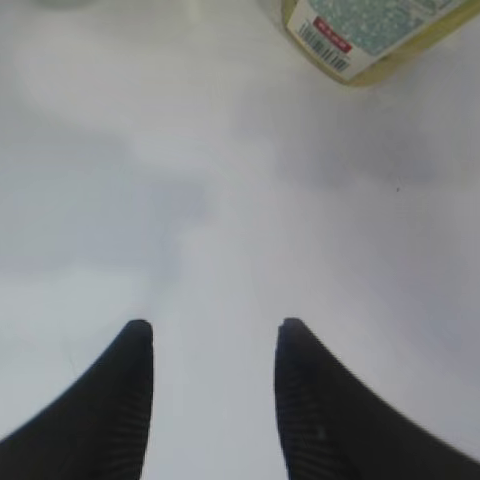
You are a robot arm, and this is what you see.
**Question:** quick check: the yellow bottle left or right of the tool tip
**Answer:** right

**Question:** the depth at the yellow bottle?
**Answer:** 0.183 m

